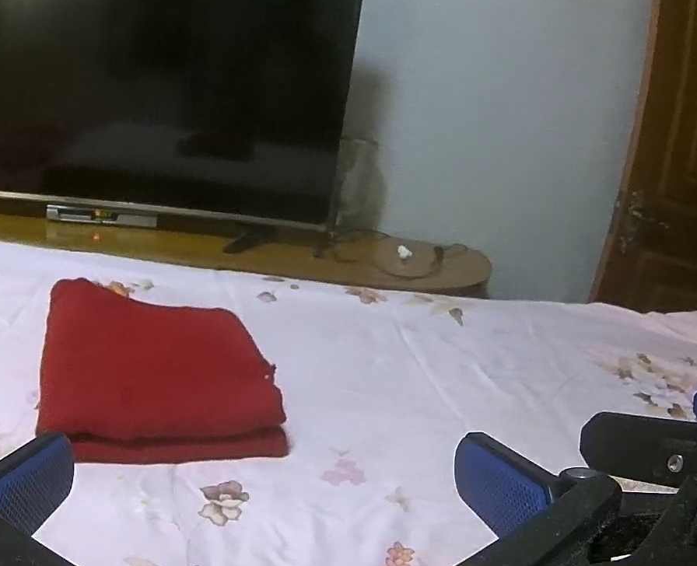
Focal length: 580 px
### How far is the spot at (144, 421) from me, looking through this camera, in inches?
about 17.6 in

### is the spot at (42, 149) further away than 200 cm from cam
nope

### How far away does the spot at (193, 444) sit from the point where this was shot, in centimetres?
about 46.9 cm

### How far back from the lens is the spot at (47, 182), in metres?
about 1.222 m

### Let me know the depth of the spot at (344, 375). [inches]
about 26.3 in

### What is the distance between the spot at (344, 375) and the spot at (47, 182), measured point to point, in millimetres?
about 946 mm

